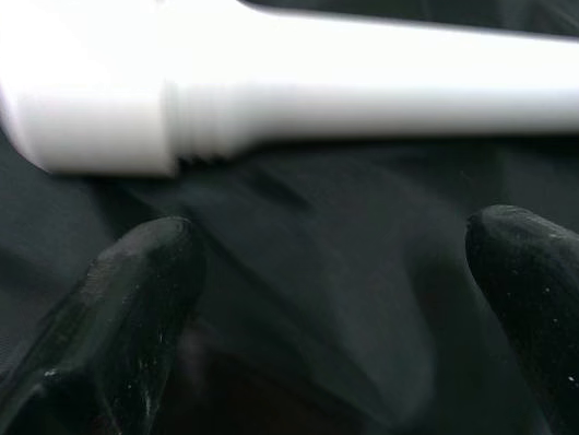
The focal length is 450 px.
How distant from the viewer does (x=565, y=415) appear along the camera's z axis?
0.066 m

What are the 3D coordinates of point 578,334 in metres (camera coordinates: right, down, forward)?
(0.043, 0.017, 0.064)

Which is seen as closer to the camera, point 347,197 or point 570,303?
point 570,303

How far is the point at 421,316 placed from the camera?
11.7 centimetres

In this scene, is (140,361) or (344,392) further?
(344,392)

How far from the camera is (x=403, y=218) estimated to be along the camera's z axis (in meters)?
0.128

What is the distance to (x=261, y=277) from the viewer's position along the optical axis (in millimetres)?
114

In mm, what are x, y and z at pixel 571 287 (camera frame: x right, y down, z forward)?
(42, 11, 65)

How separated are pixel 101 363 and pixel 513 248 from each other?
0.234ft

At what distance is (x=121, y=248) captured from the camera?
0.255 feet

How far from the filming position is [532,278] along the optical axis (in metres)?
0.074

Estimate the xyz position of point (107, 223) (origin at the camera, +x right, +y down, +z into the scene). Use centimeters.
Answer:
(-4.4, 0.1, 10.7)

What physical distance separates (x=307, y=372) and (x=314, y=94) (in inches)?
2.67

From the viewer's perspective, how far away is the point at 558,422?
0.219ft

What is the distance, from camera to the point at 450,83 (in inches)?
4.65

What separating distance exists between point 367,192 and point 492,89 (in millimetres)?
45

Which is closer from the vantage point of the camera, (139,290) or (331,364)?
(139,290)

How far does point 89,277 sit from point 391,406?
0.076 metres

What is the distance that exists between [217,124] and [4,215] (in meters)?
0.053

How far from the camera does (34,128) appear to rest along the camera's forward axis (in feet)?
0.306
